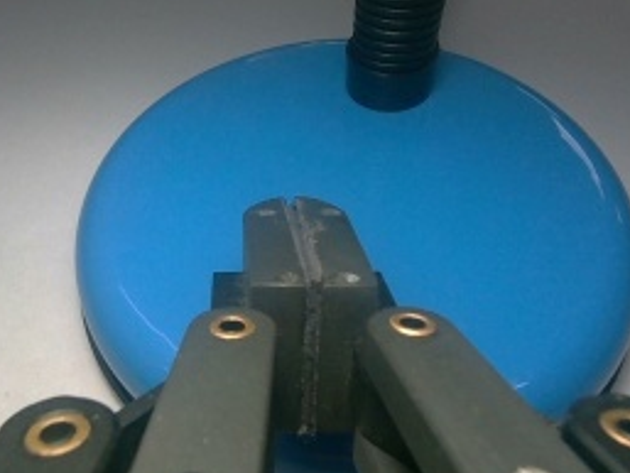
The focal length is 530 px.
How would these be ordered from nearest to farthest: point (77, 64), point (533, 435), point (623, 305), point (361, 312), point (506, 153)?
point (533, 435)
point (361, 312)
point (623, 305)
point (506, 153)
point (77, 64)

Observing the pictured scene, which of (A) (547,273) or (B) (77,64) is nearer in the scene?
(A) (547,273)

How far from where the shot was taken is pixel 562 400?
107 mm

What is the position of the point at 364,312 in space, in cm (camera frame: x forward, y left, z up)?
(7.9, -0.7, -1.1)

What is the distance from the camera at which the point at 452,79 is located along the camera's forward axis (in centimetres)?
15.8

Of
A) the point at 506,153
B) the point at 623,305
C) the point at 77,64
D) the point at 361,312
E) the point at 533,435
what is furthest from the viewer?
the point at 77,64

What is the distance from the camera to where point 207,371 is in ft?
0.202

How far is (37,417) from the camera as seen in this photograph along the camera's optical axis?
0.055 m

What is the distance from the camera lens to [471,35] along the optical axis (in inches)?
8.48

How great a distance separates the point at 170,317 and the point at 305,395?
0.041m

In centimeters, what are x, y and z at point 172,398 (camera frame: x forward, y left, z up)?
(5.7, 1.6, -1.8)

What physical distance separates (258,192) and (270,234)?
0.038 meters

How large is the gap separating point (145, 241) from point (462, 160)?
0.262 feet

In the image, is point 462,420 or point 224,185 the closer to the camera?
point 462,420

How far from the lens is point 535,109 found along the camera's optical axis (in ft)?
0.493

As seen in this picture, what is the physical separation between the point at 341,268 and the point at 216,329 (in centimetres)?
2.2

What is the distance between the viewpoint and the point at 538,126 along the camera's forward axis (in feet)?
0.480

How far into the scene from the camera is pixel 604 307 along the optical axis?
0.382 ft

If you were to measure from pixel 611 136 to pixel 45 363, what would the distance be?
18.2 cm

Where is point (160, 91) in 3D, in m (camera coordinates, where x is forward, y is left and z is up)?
(0.196, 0.058, 0.054)

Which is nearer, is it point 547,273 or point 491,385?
point 491,385

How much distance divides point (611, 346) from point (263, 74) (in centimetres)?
11.2

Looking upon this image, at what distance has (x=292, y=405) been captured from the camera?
0.079m
